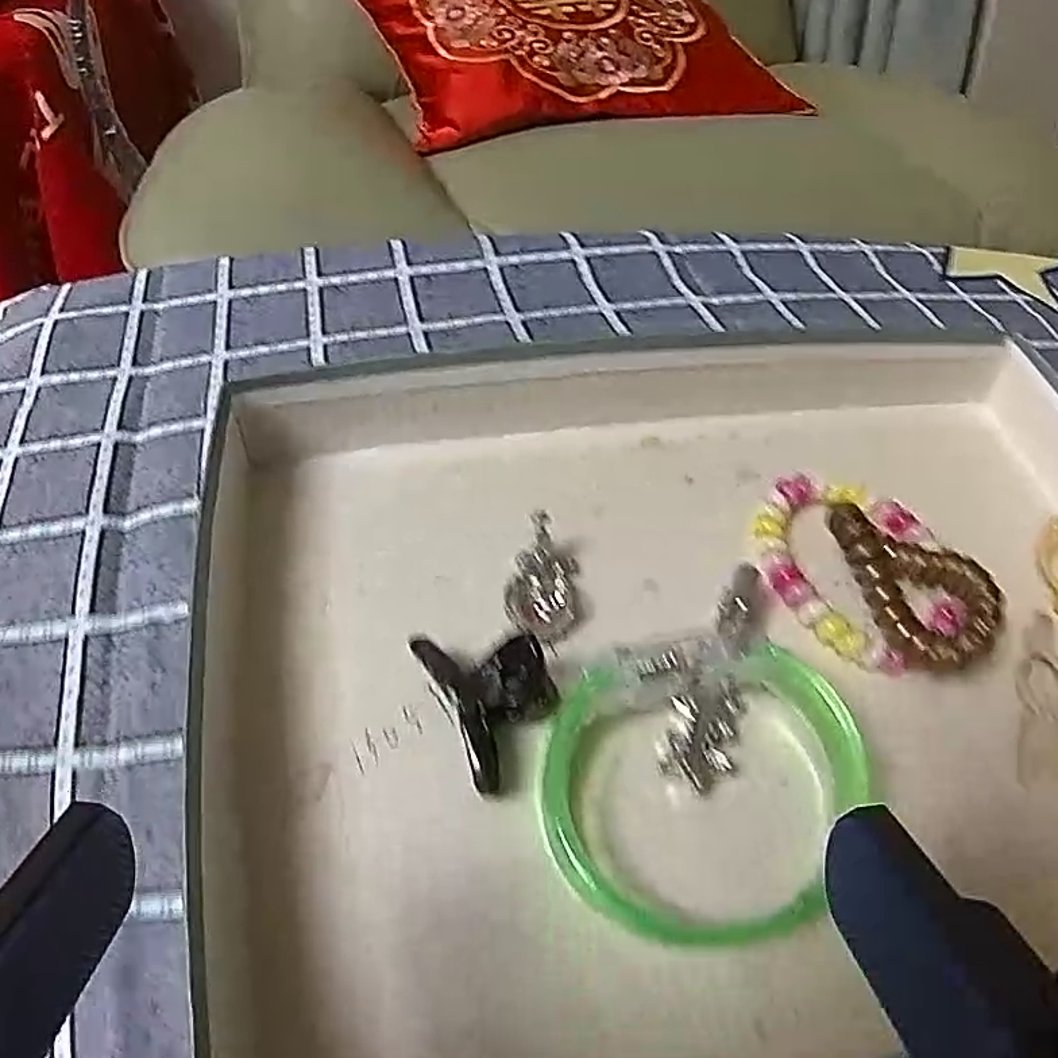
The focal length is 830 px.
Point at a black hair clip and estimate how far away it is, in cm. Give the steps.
Pixel: (494, 692)
Endpoints: (455, 716), (549, 671)
Apparent span = sqrt((549 - 455)**2 + (716 - 671)**2) = 104 px
True span ~ 2.3 cm
Depth = focal length * true span / apparent span = 830 * 2.3 / 104 = 18.4 cm
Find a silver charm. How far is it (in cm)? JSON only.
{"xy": [547, 576], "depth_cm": 22.0}
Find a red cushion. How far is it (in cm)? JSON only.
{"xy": [553, 22], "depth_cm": 70.1}
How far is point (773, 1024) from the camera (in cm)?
15.0
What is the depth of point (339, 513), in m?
0.24
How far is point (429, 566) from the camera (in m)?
0.23
